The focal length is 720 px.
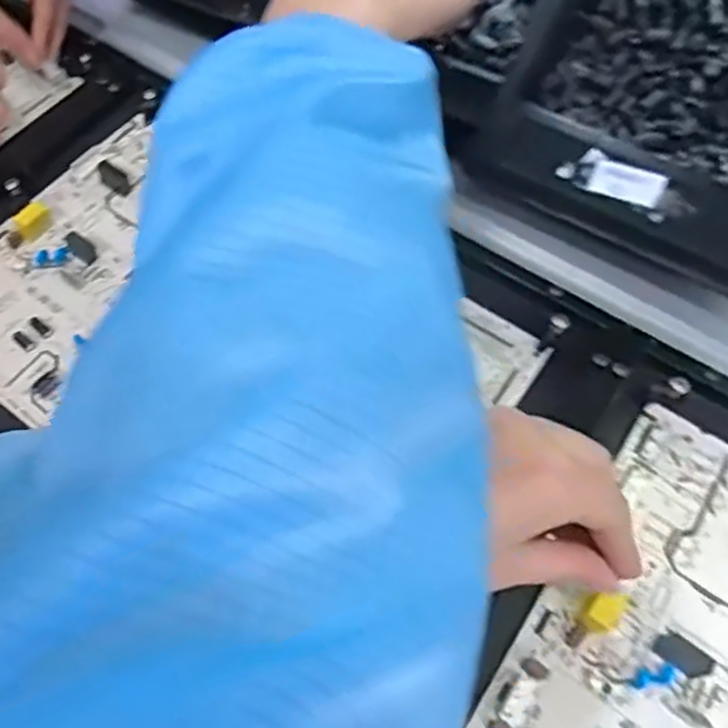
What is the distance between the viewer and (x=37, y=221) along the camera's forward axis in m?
0.383

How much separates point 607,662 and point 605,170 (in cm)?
22.5

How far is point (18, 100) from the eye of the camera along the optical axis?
43.5 cm

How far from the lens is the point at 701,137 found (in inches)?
17.08

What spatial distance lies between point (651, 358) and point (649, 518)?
0.080 meters

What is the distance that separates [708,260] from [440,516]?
0.861 feet

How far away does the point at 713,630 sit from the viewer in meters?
0.345

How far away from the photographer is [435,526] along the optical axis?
0.182 m

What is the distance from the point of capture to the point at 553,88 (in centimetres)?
41.6

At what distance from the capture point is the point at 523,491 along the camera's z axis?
25.7 centimetres

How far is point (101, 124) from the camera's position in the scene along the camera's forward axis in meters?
0.432

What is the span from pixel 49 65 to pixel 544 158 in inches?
12.34

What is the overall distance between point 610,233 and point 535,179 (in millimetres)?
47

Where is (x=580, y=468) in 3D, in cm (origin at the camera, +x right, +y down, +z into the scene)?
(6.9, 3.5, 27.2)

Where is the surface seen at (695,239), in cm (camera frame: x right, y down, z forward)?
(15.0, -6.1, 38.7)

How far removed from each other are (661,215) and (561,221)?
4.7 cm

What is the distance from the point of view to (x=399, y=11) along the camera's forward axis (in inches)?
13.30

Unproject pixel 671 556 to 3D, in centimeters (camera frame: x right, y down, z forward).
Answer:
(12.7, 8.3, 35.8)
